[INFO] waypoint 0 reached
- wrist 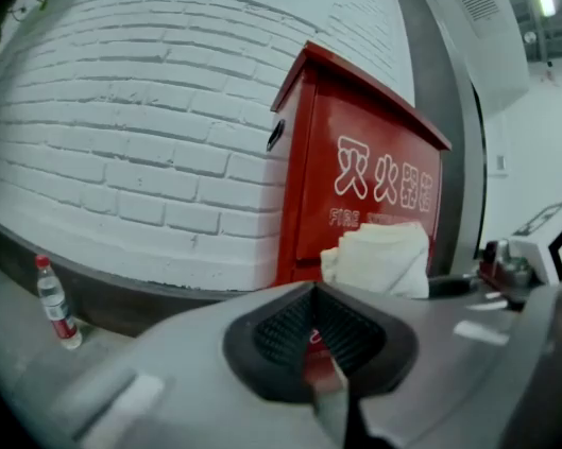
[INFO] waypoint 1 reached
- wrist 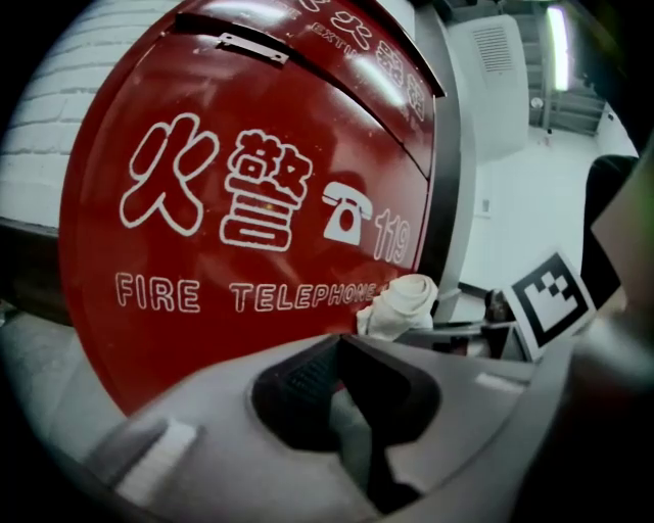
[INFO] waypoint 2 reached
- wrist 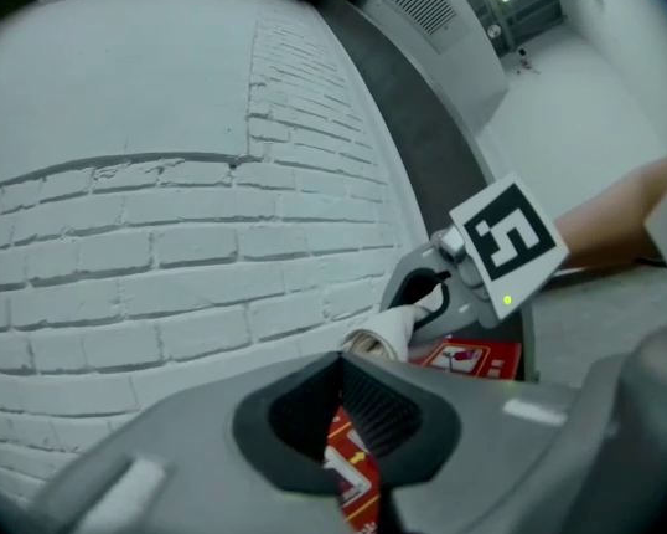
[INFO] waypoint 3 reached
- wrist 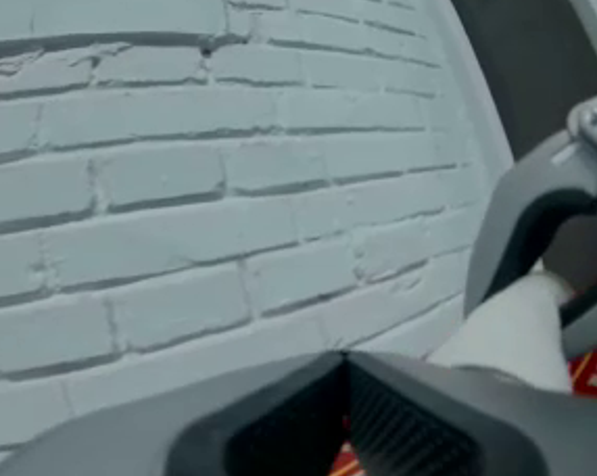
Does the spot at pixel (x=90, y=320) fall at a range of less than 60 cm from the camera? Yes
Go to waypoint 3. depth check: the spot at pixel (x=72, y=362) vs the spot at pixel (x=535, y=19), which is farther The spot at pixel (x=535, y=19)
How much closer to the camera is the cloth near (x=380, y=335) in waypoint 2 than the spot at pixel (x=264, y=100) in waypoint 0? 20 cm
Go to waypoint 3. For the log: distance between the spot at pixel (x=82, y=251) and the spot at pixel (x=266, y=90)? About 25 cm
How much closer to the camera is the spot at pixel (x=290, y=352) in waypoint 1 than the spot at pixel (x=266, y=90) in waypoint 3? 26 cm
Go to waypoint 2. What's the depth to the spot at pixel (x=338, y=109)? About 47 cm
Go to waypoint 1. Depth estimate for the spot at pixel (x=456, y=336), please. About 11 cm
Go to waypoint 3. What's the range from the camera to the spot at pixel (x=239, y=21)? About 33 cm
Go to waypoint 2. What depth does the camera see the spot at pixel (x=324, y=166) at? About 39 cm
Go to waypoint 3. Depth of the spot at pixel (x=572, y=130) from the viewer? About 10 cm
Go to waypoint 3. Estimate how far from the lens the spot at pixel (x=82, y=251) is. About 25 cm
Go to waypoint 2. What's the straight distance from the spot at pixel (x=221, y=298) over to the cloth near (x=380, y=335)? About 21 cm
